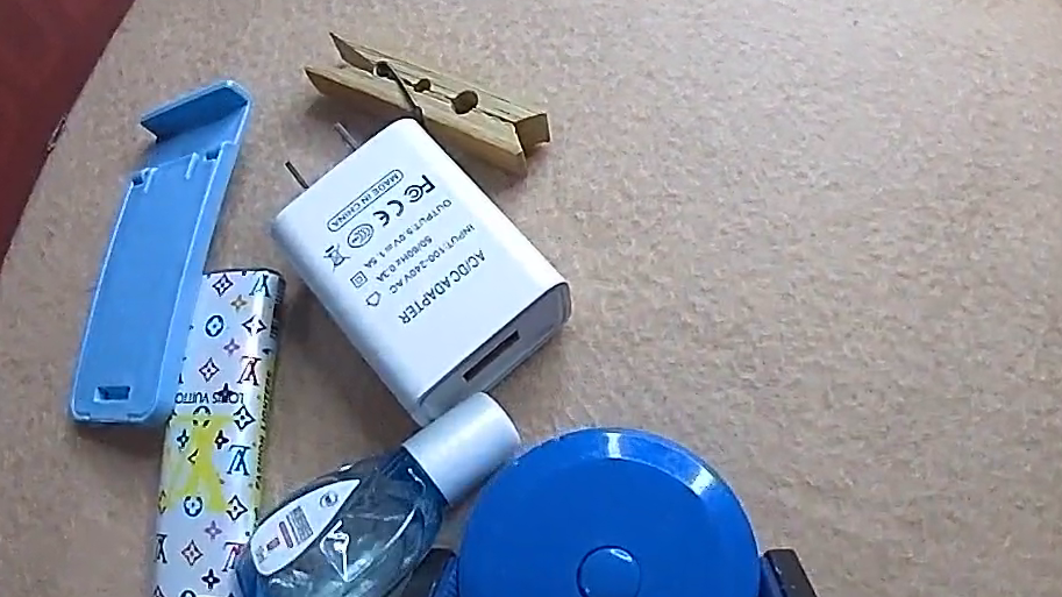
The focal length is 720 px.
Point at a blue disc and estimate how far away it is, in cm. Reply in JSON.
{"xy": [605, 558], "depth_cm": 11.0}
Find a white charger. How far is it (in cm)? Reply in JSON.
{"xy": [437, 290], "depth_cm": 11.6}
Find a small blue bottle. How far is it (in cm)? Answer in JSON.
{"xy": [347, 537], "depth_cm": 11.1}
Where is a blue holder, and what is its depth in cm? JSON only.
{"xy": [134, 336], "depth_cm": 12.7}
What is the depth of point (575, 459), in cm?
11.5
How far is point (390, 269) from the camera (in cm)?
11.7
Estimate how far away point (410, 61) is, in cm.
14.4
